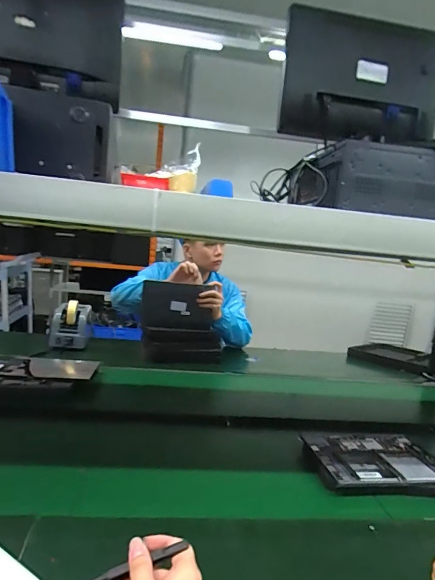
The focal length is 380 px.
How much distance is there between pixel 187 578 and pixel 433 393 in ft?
3.893

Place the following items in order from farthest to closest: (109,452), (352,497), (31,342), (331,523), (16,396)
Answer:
(31,342), (16,396), (109,452), (352,497), (331,523)

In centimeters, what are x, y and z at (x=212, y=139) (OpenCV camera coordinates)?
(-1.7, -44.9, 117.5)

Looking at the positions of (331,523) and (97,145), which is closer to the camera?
(331,523)

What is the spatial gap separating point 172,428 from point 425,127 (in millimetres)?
964

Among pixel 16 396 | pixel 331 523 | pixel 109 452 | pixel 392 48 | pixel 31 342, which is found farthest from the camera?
pixel 31 342

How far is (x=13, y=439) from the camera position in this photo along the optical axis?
74.6cm

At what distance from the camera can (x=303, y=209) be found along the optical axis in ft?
1.632

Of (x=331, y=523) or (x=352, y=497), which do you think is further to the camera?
(x=352, y=497)

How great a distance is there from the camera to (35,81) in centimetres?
85.3

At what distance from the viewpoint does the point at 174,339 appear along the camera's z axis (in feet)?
4.170

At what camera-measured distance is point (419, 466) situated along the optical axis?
0.720 metres

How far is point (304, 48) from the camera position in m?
0.959

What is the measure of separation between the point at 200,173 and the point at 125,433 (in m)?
0.861

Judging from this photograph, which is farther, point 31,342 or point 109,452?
point 31,342

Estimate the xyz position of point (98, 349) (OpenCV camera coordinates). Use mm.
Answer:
(-421, 210, 1315)

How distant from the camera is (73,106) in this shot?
672 mm

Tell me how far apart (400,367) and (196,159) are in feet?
3.600

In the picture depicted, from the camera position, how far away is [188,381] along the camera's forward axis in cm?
110.4

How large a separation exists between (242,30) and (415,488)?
121.1cm

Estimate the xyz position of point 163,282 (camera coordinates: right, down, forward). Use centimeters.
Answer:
(-18.3, -2.3, 127.3)

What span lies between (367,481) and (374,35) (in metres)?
0.963

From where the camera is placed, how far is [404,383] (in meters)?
1.279
